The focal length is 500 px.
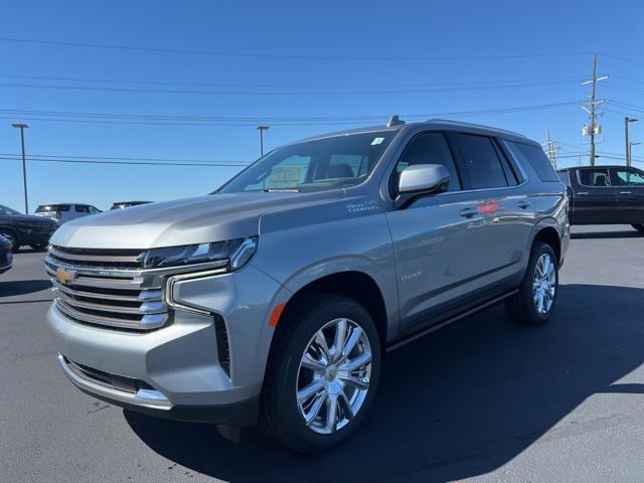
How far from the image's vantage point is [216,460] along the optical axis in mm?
2781

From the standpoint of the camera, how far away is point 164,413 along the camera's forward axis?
2336 millimetres

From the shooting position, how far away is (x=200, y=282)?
7.47ft

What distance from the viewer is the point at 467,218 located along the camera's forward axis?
385 centimetres

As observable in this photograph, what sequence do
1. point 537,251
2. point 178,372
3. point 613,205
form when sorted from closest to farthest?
point 178,372, point 537,251, point 613,205

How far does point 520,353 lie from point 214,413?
3071mm

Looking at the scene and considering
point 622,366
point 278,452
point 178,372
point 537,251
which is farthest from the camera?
point 537,251

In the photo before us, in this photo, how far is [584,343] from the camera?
462cm

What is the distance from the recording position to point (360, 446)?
9.48 feet

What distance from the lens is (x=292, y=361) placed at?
2527mm

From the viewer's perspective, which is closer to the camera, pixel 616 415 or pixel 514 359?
pixel 616 415

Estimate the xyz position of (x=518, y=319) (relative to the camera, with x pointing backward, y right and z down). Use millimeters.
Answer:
(-5211, 2057, 816)

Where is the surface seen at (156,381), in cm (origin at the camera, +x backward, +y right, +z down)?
(-228, -76, 64)

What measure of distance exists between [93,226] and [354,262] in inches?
56.2

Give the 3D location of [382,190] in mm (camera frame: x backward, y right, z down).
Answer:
(-3230, 395, -329)

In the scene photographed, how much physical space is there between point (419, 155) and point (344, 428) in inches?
80.8

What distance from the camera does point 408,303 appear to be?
10.8 ft

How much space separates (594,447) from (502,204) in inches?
85.7

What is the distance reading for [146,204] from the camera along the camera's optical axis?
3.11m

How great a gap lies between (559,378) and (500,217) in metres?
1.39

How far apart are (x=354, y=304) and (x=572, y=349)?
2.66m

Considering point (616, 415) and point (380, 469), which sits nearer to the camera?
point (380, 469)

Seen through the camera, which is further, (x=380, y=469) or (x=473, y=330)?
(x=473, y=330)
